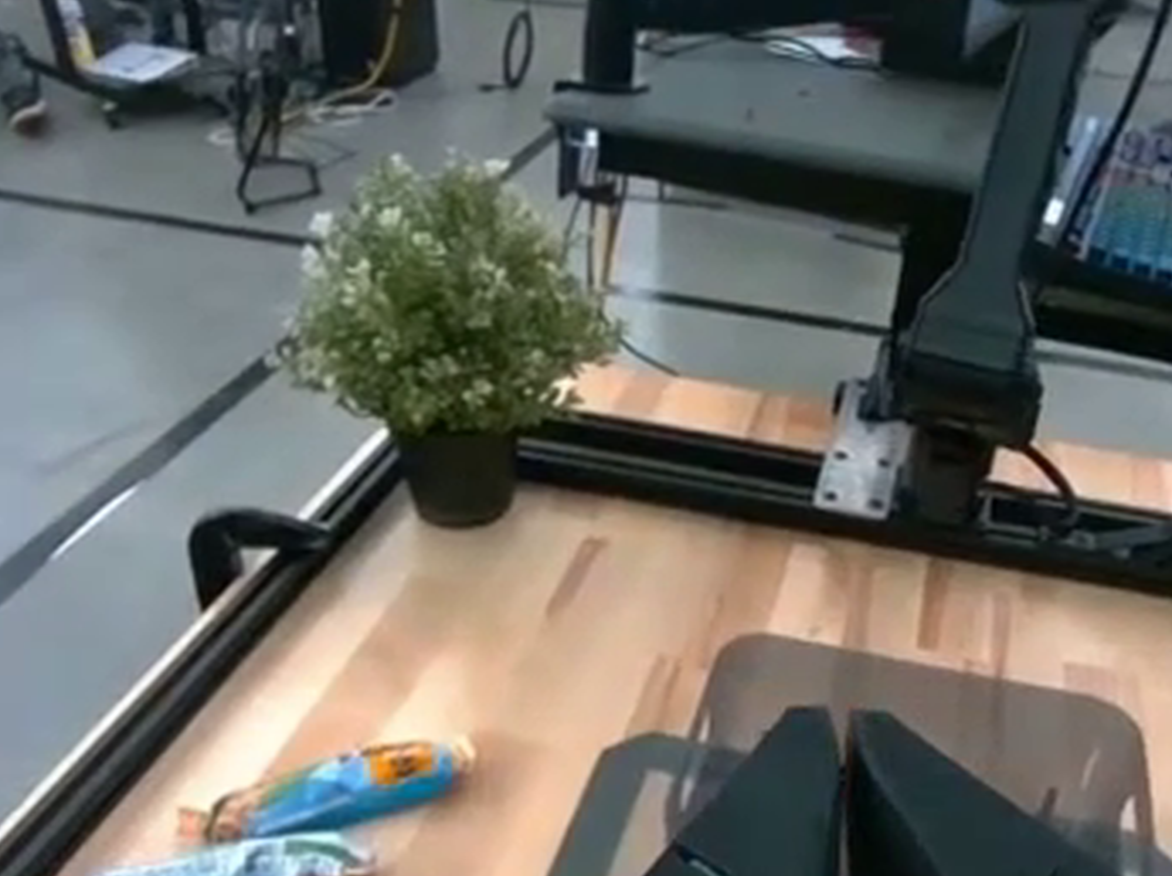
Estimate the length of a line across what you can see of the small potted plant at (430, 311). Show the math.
Actual span ~ 15.6 cm
Edges: (341, 212), (535, 427)
Span in pixels = sqrt((535 - 341)**2 + (427 - 212)**2) = 290 px
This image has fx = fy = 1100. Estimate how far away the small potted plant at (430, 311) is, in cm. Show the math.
Depth = focal length * actual span / span in pixels = 1100 * 15.6 / 290 = 59.2 cm
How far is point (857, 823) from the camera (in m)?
0.089
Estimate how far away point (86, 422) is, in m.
2.304
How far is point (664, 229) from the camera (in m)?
3.364
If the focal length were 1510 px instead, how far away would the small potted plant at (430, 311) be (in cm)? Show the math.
Depth = focal length * actual span / span in pixels = 1510 * 15.6 / 290 = 81.2 cm
